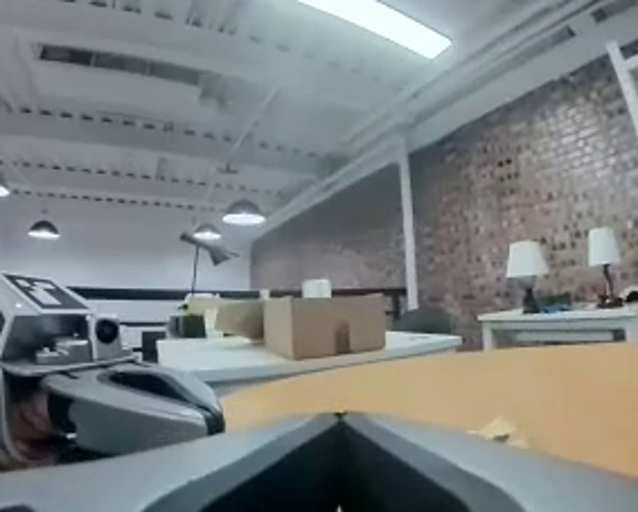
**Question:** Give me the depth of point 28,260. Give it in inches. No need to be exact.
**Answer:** around 177 inches

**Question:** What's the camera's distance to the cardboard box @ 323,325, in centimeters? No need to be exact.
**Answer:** around 73 centimeters

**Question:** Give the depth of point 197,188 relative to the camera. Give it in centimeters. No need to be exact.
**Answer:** around 547 centimeters

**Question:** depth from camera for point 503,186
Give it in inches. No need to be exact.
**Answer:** around 92 inches

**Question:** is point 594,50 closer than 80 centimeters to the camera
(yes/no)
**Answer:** no

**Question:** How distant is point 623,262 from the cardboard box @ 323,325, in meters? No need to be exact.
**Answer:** around 1.98 meters

